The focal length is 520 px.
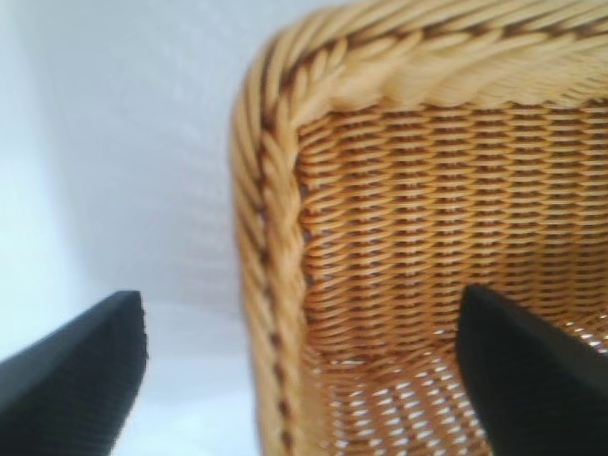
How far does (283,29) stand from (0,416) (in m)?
0.185

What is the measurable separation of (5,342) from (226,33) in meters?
0.159

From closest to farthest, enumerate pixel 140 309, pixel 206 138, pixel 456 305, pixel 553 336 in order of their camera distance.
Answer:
pixel 553 336, pixel 140 309, pixel 206 138, pixel 456 305

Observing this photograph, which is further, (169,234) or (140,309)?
(169,234)

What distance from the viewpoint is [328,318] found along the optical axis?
0.245 meters

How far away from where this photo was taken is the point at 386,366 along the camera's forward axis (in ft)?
0.838

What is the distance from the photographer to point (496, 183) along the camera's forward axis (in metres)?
0.246

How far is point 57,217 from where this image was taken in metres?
0.213

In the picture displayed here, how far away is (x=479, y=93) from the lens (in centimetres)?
22.3

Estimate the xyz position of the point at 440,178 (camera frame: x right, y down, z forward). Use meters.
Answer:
(0.063, -0.023, 0.239)

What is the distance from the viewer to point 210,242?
233 millimetres

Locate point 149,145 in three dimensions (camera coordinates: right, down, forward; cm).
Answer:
(-6.4, -3.4, 21.5)

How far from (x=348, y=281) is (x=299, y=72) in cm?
11.8

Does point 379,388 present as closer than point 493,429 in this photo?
No

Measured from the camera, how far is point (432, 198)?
0.787 ft

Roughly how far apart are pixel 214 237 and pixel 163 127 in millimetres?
53

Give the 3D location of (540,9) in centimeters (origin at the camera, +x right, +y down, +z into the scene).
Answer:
(7.6, -7.0, 16.5)

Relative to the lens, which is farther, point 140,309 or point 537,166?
point 537,166

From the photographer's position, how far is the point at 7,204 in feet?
0.678

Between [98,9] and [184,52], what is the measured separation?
0.034m

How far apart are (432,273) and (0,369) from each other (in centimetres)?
19.9

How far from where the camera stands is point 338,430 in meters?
0.229

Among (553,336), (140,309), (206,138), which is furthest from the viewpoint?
(206,138)
